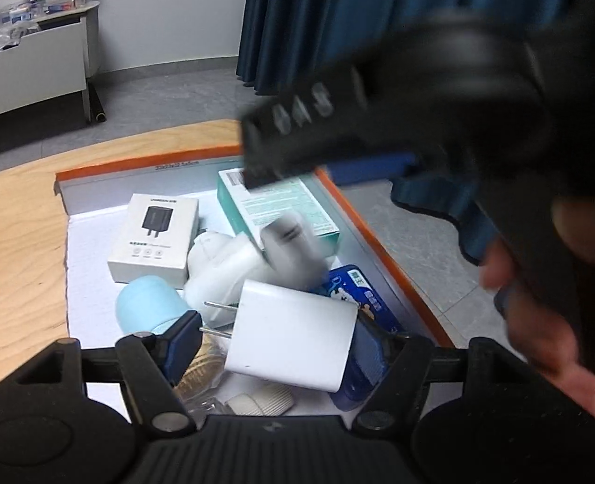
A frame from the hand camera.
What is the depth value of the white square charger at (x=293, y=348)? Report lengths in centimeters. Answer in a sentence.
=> The white square charger at (x=293, y=348) appears at a camera distance of 13.3 cm.
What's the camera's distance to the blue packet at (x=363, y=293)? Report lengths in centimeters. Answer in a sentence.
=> The distance from the camera to the blue packet at (x=363, y=293) comes out to 23.4 cm.
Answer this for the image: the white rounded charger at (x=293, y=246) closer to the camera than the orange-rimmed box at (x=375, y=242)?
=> Yes
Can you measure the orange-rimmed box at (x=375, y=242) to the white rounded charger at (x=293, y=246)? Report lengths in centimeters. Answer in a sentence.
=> Going straight from the orange-rimmed box at (x=375, y=242) to the white rounded charger at (x=293, y=246) covers 9.3 cm.
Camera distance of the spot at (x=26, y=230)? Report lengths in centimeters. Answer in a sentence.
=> From where the picture was taken, the spot at (x=26, y=230) is about 25.0 cm away.
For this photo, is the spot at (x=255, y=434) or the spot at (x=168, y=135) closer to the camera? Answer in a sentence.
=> Of the spot at (x=255, y=434) and the spot at (x=168, y=135), the camera is closer to the spot at (x=255, y=434).
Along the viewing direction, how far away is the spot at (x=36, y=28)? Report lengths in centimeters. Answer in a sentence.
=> The camera sees the spot at (x=36, y=28) at a depth of 68.2 cm.
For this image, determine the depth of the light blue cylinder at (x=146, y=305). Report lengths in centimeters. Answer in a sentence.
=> The scene depth at the light blue cylinder at (x=146, y=305) is 18.3 cm.
